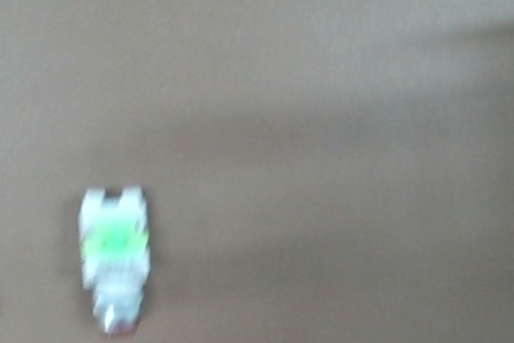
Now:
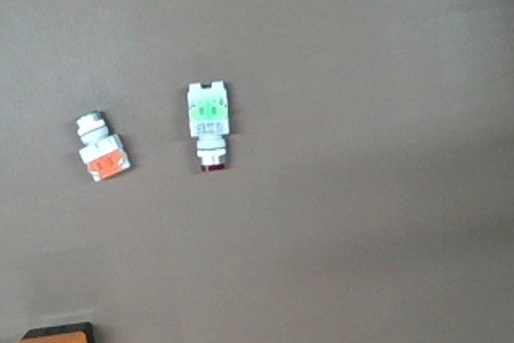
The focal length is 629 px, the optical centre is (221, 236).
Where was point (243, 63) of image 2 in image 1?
[170, 159]
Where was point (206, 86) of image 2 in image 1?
[112, 197]
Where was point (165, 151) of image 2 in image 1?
[41, 296]
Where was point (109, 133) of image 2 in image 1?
out of view
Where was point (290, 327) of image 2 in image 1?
out of view
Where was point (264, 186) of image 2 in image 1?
out of view
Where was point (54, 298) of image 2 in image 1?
out of view
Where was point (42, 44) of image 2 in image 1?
out of view
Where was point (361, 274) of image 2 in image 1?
out of view
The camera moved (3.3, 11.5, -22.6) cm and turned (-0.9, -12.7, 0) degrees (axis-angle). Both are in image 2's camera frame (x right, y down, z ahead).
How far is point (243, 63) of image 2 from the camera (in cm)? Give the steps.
Same point in image 1: (170, 159)
Lens distortion: small
With the camera's turn undone = (170, 159) rotated by (0.9, 12.7, 0) degrees = (310, 148)
Parallax in y = 148 - 63 = 85 px
Pixels from centre = 148 - 236 = -88 px
Depth = (focal length · move down - pixels from centre · move ahead) / parallax = (629 · 11.5 - (-88) · (-22.6)) / 85 = (7233.5 - 1988.8) / 85 = 5244.7 / 85 = 61.7 cm
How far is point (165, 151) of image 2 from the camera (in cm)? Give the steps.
Same point in image 1: (41, 296)
Lens distortion: small
With the camera's turn undone = (41, 296) rotated by (0.9, 12.7, 0) degrees = (185, 284)
Parallax in y = 284 - 151 = 133 px
Pixels from centre = 284 - 236 = 48 px
Depth = (focal length · move down - pixels from centre · move ahead) / parallax = (629 · 11.5 - 48 · (-22.6)) / 133 = (7233.5 - (-1084.8)) / 133 = 8318.3 / 133 = 62.5 cm
